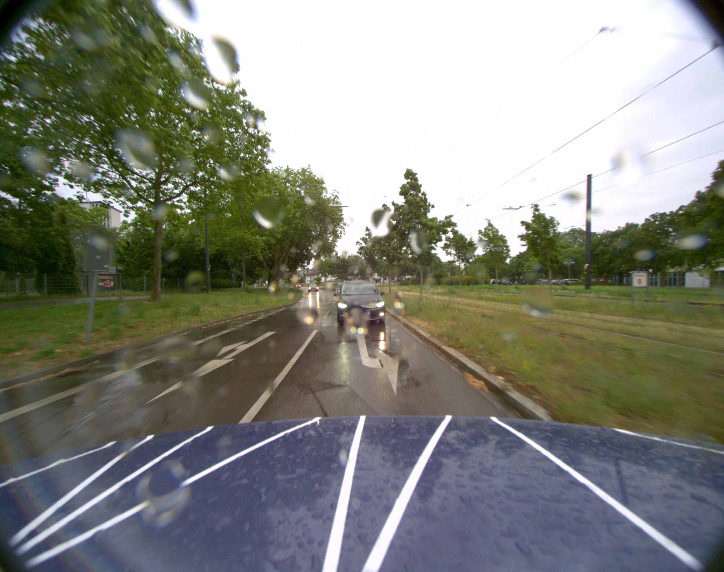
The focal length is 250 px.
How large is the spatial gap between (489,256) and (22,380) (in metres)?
23.8

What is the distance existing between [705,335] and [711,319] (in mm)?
2505

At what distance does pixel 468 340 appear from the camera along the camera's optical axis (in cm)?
603

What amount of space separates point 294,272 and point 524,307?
4647 cm

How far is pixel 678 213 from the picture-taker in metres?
28.9

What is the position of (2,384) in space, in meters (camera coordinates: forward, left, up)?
(4.34, 6.16, -1.63)

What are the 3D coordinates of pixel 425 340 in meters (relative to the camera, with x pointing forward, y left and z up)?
(6.60, -1.62, -1.34)

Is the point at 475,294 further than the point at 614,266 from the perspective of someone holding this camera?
No

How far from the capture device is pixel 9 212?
1325cm

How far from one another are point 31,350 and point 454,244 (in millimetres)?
27430

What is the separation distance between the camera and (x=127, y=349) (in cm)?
672

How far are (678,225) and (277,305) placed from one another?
45.7m

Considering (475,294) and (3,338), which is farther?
(475,294)

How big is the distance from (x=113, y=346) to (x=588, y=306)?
1789 centimetres

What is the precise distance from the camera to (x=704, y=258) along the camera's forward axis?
82.8 ft

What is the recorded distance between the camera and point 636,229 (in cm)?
3743

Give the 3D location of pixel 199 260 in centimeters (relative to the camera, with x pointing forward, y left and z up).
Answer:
(3081, 1984, 345)

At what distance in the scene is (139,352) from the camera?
6859 mm

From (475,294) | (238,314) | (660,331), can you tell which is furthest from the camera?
(475,294)

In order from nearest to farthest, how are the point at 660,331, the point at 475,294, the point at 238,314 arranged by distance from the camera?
the point at 660,331
the point at 238,314
the point at 475,294

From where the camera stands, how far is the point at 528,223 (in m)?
16.4

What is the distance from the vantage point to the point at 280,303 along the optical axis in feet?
63.4

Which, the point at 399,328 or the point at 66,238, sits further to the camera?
the point at 66,238
